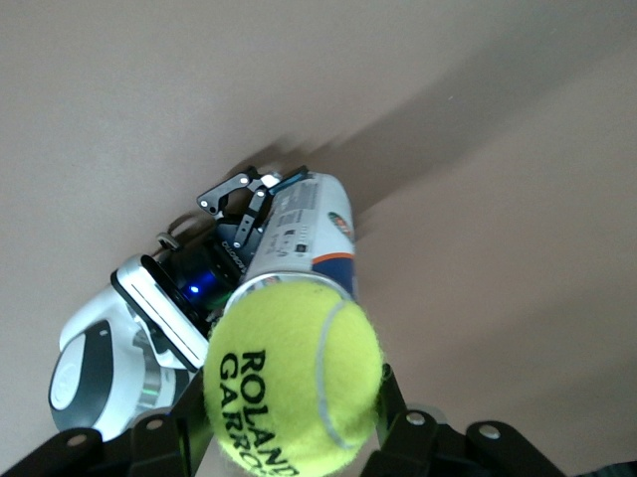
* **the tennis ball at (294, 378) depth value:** 0.116 meters.
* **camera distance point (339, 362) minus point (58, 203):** -0.298 meters.
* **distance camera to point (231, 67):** 0.337 meters.
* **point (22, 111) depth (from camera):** 0.368 meters.
